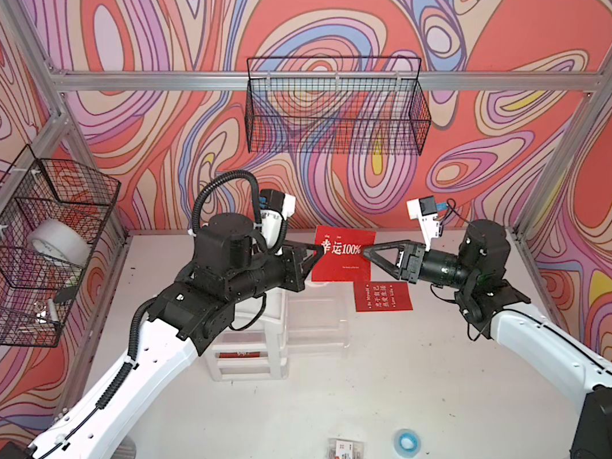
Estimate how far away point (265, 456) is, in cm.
83.8
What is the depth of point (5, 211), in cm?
73.7
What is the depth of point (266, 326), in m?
0.768
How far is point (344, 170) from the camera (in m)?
1.128
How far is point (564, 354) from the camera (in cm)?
51.7
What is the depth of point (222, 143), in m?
1.055
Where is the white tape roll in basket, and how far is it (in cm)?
(48, 236), 76.7 cm
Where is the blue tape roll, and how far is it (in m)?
(408, 442), 0.848 m
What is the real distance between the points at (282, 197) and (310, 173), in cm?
54.6
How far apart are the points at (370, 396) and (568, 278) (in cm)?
60.1
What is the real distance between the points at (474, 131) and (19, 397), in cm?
116.5
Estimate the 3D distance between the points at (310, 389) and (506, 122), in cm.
78.9
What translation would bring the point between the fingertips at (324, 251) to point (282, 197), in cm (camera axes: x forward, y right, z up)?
-7.8, -6.5, 7.3
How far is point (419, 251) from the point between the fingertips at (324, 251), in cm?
15.4
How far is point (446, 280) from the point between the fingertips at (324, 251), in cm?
21.0
